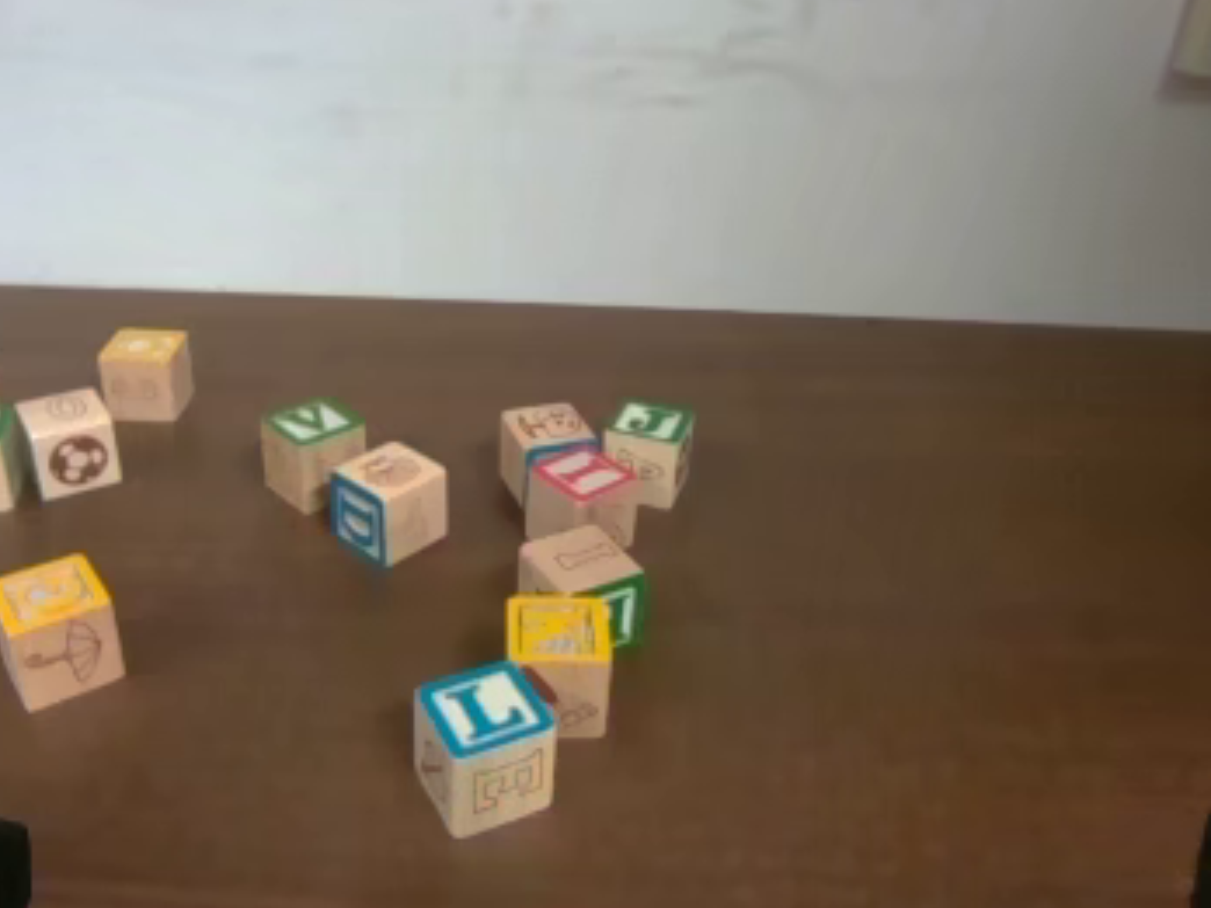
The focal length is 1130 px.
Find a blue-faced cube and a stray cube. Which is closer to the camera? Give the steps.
Blue-faced cube: pixel (388, 485), depth ≈ 40.1 cm
Stray cube: pixel (485, 746), depth ≈ 29.3 cm
Depths: 29.3 < 40.1
Closer to the camera: stray cube
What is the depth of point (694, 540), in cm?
43.4
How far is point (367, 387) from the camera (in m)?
0.531
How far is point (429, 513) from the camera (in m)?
0.414
